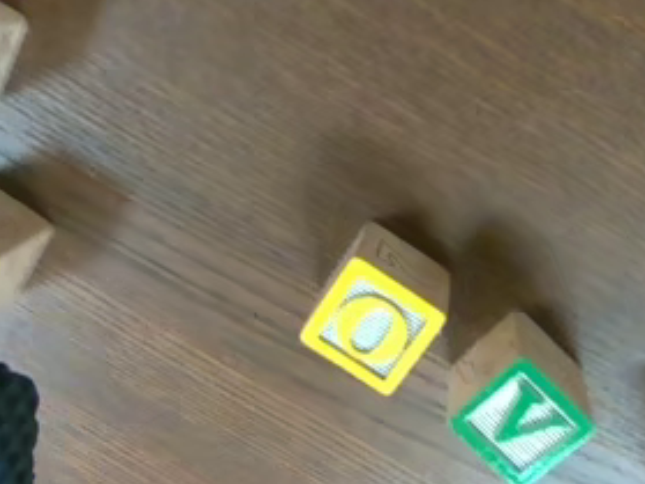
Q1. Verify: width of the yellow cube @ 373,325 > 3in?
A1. No

